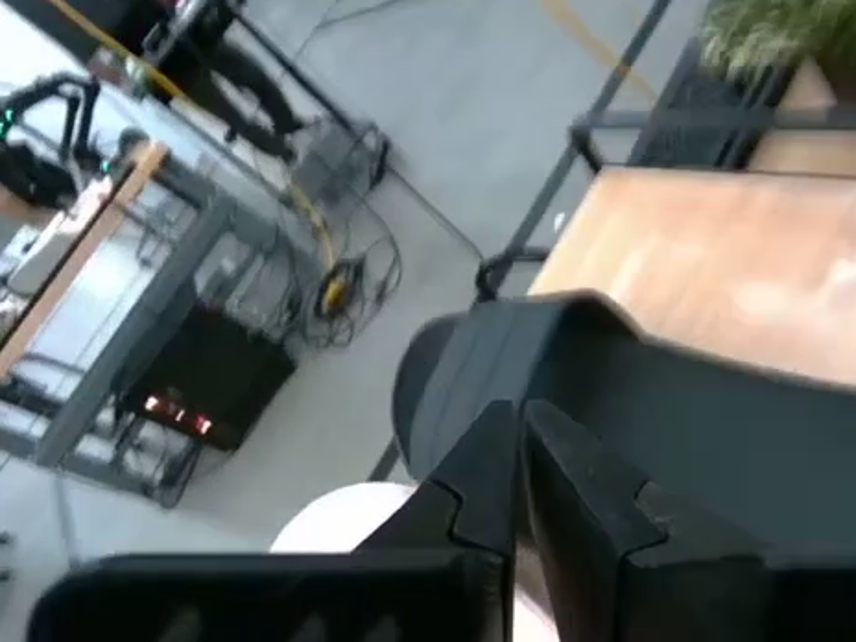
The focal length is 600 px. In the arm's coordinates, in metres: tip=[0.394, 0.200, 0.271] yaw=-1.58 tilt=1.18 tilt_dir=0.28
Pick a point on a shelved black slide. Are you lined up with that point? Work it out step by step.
Shelved black slide: pixel (731, 460)
Where the gripper would land if lowered vertically: (730, 607)
Error right in the picture: about 0.019 m
Error up in the picture: about 0.032 m
Picture right, in the arm's axes = (cos(yaw), sin(yaw)) = (cos(-1.58), sin(-1.58)) = (-0.009, -1.000)
Picture up, in the arm's axes = (-sin(yaw), cos(yaw)) = (1.000, -0.009)
Move = error right * picture right + error up * picture up = 0.019 * (-0.009, -1.000) + 0.032 * (1.000, -0.009) = (0.032, -0.019) m
New position = tip + move = (0.394, 0.200) + (0.032, -0.019) = (0.426, 0.181) m
Length of the move = sqrt(0.032^2 + (-0.019)^2) = 0.037 m
Lined up (within 0.02 m)? 0.037 >= 0.02, so no
